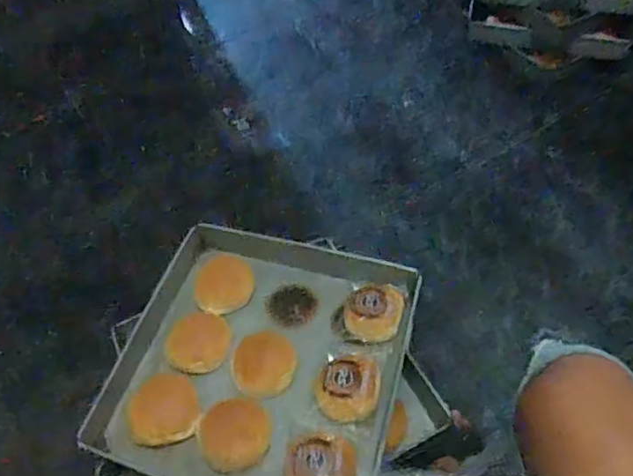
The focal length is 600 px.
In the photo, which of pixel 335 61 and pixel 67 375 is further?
pixel 335 61

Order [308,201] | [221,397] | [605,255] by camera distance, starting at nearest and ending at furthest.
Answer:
[221,397] → [605,255] → [308,201]

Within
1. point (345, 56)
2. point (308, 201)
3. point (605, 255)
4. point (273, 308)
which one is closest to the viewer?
point (273, 308)

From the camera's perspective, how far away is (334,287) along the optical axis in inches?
39.82

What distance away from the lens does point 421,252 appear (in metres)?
1.261

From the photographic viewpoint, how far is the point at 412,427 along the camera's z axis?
934mm

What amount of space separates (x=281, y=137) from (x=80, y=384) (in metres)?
0.702

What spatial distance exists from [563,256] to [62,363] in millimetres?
959

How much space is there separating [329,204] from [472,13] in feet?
2.218

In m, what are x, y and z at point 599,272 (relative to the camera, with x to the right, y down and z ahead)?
(0.540, 0.066, 1.140)

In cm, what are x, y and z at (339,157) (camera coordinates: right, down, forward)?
(5.3, -18.6, 138.2)

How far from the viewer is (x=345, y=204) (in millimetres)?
1358

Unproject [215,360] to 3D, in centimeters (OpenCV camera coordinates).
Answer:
(-16.3, 19.7, 96.2)

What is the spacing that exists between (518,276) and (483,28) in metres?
0.726

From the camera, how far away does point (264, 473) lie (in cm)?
84.0

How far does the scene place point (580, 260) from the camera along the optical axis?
115.9cm

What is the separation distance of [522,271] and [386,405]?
1.594 feet

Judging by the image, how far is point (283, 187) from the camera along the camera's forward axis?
1.400 meters

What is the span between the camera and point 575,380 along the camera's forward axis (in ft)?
1.613

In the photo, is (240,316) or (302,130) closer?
(240,316)

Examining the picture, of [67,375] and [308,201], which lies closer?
[67,375]

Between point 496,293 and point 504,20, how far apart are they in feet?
2.462

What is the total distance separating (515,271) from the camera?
120.9 cm
